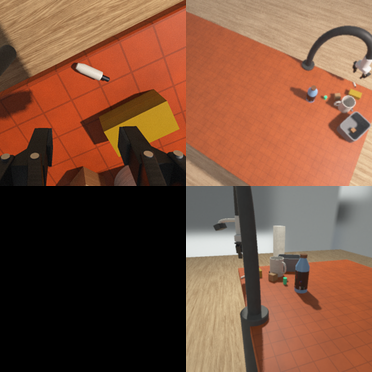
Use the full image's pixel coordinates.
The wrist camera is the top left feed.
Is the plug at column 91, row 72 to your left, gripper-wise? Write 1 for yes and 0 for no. 0
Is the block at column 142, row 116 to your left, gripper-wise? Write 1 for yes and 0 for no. 0
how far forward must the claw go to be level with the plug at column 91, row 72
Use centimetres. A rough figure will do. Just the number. 11
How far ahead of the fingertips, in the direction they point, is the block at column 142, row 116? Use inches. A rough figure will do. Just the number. 3
